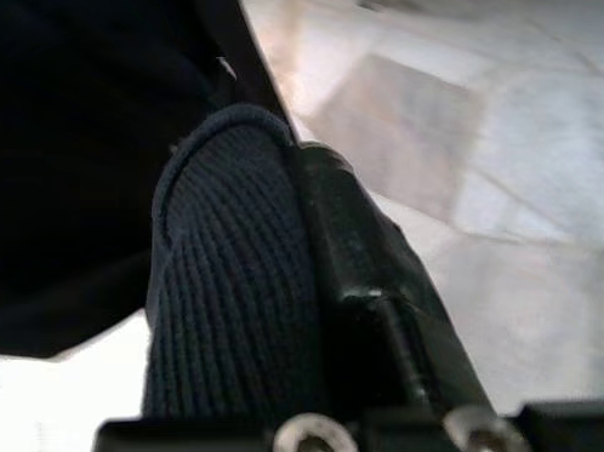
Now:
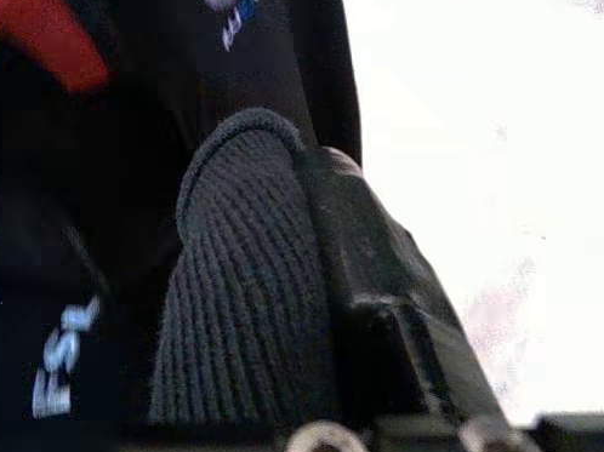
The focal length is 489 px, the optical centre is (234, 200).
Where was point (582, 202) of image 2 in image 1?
[528, 213]
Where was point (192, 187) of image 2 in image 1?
on the gripper
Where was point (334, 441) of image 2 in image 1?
on the gripper
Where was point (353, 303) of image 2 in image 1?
on the gripper
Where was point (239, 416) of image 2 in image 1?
on the gripper
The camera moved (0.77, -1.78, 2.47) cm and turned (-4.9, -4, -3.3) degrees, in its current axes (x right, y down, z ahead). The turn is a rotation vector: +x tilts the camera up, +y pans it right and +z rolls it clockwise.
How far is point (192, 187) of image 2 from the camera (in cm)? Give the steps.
Same point in image 1: it moves with the camera, so can't triangulate
Depth ≈ 7.7 cm
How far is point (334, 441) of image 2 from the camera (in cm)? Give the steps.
Same point in image 1: it moves with the camera, so can't triangulate
Depth ≈ 5.3 cm
